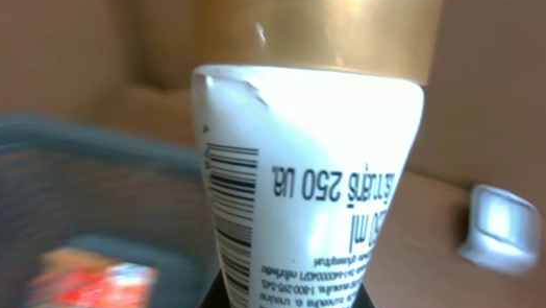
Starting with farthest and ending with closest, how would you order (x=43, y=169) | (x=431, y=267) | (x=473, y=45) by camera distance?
(x=431, y=267), (x=473, y=45), (x=43, y=169)

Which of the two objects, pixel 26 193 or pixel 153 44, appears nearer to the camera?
pixel 26 193

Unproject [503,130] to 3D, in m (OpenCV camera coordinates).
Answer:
(0.396, -0.041, 0.567)

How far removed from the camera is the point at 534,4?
40.9cm

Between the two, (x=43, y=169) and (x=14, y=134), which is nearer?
(x=14, y=134)

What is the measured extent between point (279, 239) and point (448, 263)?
2.259ft

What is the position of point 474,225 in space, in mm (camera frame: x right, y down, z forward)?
(372, 132, 616)

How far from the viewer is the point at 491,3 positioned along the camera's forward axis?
1.388 feet

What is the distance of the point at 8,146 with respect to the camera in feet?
1.15

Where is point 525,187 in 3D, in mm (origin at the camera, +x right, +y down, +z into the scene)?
(500, 66, 656)

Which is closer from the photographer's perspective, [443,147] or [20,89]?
[20,89]

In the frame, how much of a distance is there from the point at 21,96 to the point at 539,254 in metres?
0.97

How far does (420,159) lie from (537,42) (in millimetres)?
298

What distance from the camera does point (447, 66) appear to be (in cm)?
51.0

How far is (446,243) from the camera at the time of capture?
651 mm

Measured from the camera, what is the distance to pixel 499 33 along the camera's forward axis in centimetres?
44.8

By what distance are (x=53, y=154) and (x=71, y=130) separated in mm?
49

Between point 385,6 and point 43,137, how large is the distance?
38.9 cm

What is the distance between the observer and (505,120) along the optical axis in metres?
0.55

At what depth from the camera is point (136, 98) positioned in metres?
0.73

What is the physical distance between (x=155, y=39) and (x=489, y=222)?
28.75 inches

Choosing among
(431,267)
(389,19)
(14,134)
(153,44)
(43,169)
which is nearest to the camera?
(389,19)

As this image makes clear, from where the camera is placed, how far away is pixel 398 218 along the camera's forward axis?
665 mm
